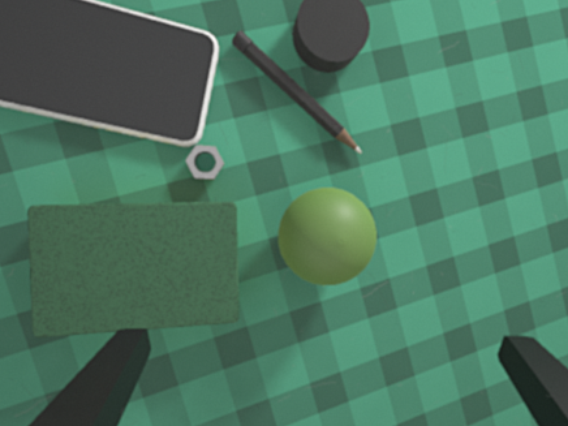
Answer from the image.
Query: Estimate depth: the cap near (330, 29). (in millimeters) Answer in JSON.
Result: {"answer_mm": 217}
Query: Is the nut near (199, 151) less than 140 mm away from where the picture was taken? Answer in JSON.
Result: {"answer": false}
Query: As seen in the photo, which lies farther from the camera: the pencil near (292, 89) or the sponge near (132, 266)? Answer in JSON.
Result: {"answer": "pencil"}
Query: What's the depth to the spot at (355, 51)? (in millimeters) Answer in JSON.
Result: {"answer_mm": 219}
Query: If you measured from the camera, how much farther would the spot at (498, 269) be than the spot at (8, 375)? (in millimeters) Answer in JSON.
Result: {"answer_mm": 44}
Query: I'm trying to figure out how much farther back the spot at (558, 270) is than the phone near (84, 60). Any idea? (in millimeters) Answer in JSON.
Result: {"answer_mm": 58}
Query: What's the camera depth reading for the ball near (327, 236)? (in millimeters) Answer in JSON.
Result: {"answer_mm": 182}
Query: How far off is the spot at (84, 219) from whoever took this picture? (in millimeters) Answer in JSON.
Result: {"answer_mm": 191}
